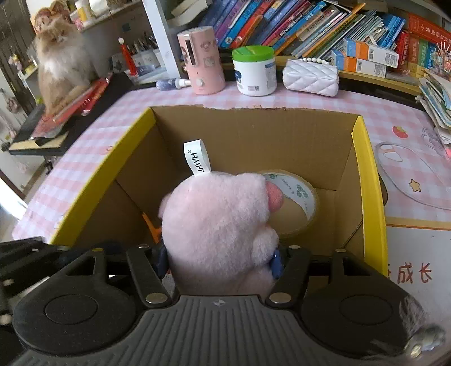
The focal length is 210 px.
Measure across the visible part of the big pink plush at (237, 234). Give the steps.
True size ≈ 6.0 cm
Endpoints: (162, 231), (278, 236)
Size in the image = √((278 - 162)² + (236 - 231)²) = 116 px
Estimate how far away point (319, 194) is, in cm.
24.4
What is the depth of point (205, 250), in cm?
9.3
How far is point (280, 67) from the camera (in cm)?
41.1
